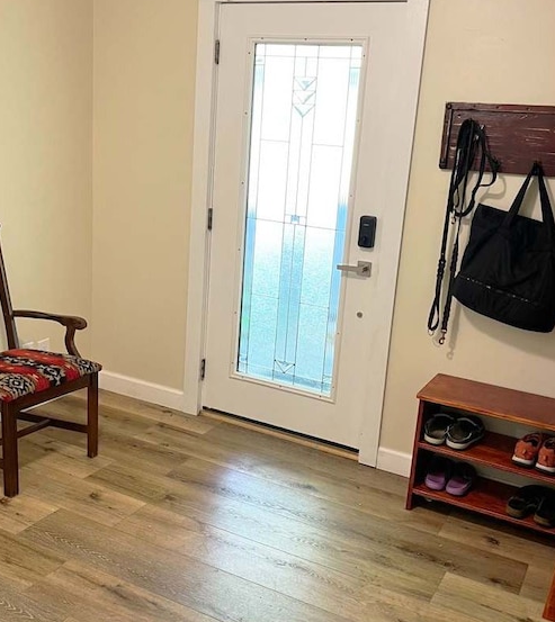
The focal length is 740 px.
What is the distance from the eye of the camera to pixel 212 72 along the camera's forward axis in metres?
3.35

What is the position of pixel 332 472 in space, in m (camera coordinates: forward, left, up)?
(3.22, -0.24, -0.71)

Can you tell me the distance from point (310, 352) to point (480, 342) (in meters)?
0.80

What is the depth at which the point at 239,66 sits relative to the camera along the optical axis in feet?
10.8

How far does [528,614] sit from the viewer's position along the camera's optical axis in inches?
92.5

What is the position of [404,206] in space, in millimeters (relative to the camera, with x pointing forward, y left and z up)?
(3032, -524, 430)

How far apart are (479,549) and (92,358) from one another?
230 cm

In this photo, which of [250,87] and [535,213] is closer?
[535,213]

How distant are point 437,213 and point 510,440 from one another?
0.96m

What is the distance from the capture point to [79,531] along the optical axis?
2642 millimetres

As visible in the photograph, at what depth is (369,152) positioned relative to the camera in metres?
3.08

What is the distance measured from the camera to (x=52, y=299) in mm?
3711

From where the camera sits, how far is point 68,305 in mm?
3811

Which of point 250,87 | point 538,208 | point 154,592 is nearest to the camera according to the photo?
point 154,592

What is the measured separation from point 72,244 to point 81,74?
828 mm

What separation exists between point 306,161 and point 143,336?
4.26ft

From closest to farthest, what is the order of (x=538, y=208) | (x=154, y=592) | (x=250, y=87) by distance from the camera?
(x=154, y=592) < (x=538, y=208) < (x=250, y=87)

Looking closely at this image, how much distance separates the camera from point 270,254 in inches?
134

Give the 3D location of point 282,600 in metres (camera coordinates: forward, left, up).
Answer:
(2.34, -0.01, -0.93)

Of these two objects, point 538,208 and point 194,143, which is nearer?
point 538,208

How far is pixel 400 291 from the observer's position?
10.2ft

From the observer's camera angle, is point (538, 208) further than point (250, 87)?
No

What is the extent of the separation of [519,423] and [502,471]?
368 mm
